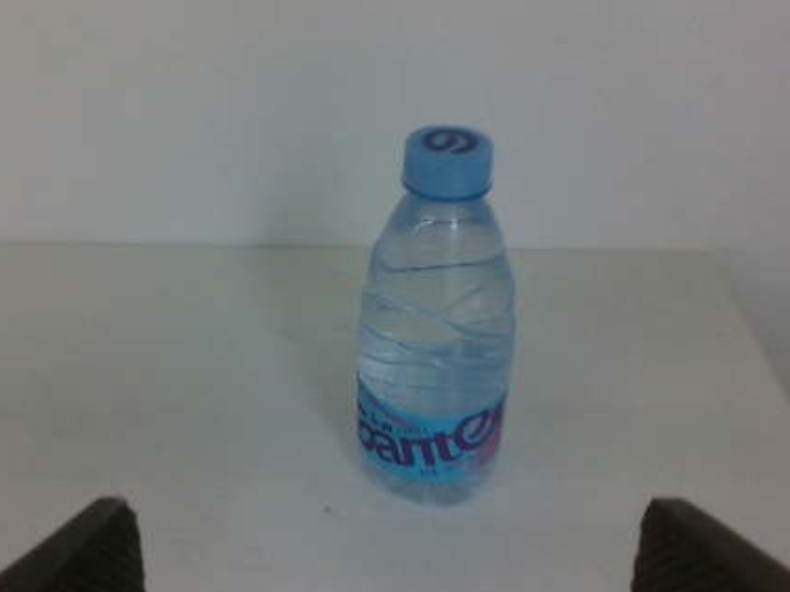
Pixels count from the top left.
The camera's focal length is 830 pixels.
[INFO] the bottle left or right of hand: right
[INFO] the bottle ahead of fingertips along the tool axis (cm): 19.5
